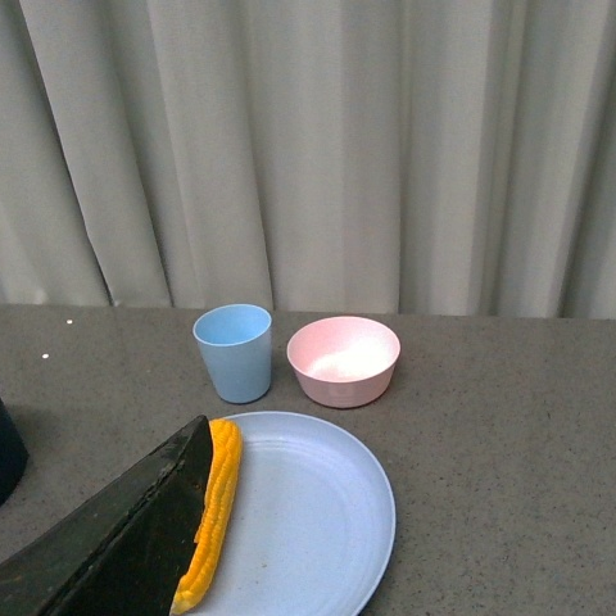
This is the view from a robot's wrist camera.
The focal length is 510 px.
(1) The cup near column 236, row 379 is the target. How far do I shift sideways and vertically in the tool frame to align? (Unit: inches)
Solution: Go 5.6 in to the left and 9.5 in down.
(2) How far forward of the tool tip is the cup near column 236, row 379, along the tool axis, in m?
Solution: About 0.333 m.
